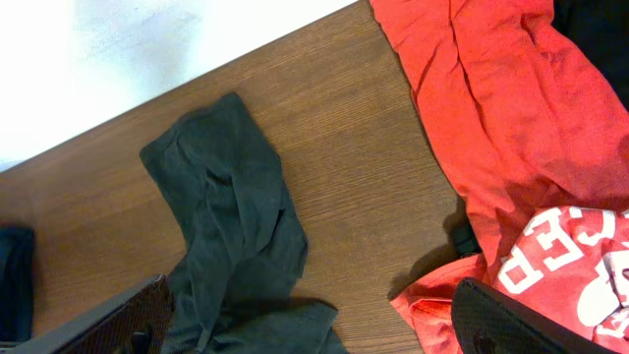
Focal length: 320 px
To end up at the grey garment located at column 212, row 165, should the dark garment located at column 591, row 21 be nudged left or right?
Left
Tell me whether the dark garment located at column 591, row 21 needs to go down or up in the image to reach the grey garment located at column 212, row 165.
Down
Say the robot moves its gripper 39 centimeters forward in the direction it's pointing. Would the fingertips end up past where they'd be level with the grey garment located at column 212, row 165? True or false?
True
